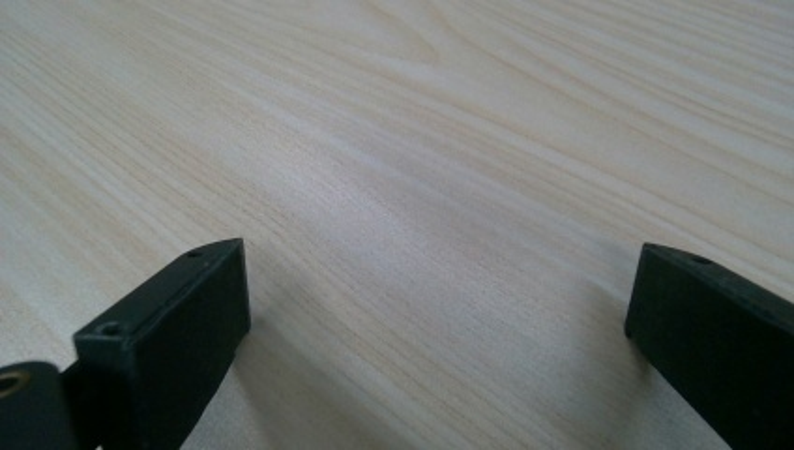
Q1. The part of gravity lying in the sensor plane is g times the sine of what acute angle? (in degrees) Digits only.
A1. 28

